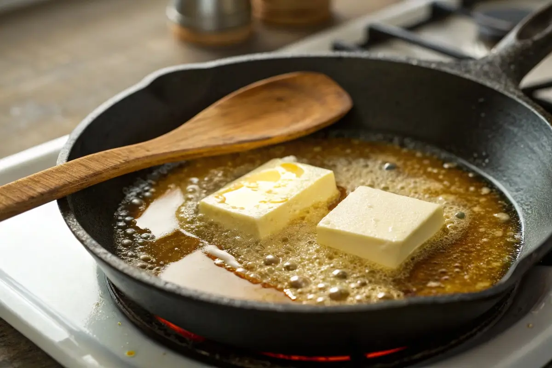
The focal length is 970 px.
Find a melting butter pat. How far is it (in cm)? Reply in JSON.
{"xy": [270, 197], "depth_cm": 47.0}
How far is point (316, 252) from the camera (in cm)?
44.9
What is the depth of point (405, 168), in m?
0.525
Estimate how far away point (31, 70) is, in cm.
67.8
